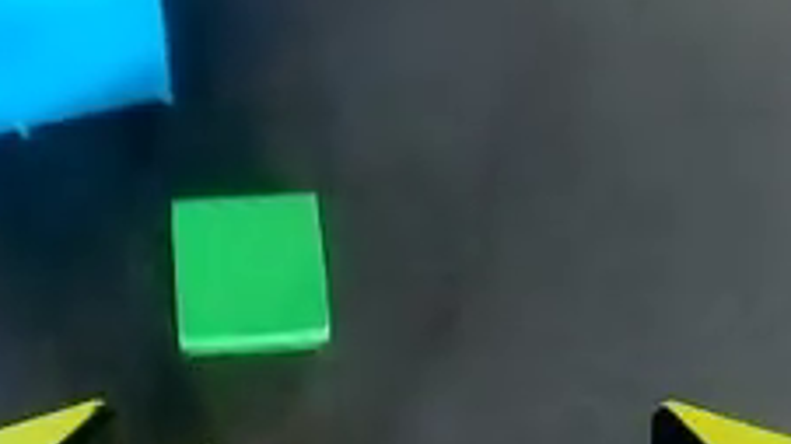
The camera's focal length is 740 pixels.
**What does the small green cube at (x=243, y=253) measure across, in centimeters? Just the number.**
2.9

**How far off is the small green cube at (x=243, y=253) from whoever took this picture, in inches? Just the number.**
5.6

